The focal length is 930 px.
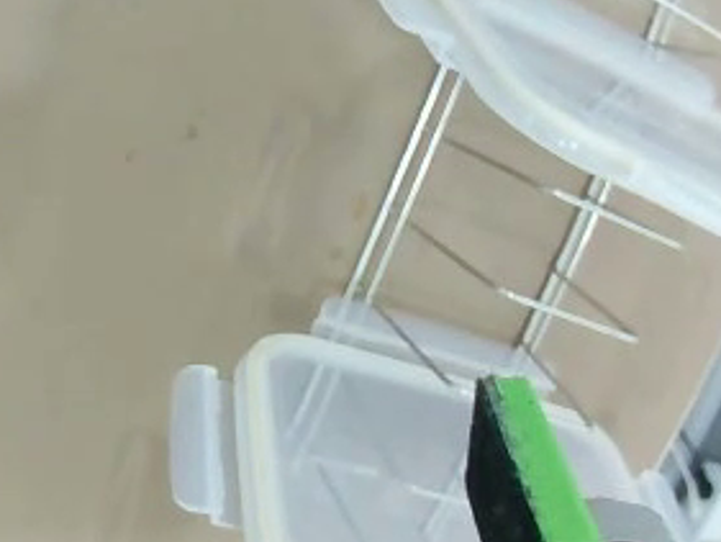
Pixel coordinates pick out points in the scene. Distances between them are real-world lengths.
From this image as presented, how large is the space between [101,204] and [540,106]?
192 mm

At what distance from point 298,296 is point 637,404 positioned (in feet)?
0.639

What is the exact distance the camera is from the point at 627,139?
9.71 inches

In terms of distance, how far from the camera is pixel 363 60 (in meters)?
0.372

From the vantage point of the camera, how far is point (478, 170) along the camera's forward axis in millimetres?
402

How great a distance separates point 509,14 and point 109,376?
220 mm

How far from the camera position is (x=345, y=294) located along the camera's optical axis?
15.77 inches

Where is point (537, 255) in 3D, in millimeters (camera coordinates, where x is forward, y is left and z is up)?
(424, -82, 6)

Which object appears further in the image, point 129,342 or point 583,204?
point 583,204

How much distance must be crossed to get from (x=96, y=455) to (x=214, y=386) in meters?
0.063

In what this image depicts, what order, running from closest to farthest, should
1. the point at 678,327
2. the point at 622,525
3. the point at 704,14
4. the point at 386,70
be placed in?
the point at 622,525 → the point at 386,70 → the point at 704,14 → the point at 678,327

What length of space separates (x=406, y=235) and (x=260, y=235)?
64 mm

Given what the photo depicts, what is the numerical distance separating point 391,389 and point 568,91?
0.570 ft

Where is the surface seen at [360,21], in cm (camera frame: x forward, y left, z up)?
(36.7, -0.1, 10.0)

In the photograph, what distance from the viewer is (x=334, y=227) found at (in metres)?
0.390

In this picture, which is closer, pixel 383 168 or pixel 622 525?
pixel 622 525

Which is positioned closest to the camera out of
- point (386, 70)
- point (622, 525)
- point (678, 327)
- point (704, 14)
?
point (622, 525)

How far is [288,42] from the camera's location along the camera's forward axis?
1.184 ft

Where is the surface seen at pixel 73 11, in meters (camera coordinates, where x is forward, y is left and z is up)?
(0.333, 0.108, 0.098)

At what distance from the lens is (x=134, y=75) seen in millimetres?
347

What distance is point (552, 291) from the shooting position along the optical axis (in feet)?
1.419

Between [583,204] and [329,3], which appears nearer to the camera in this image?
[329,3]

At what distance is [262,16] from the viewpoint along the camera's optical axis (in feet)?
1.165
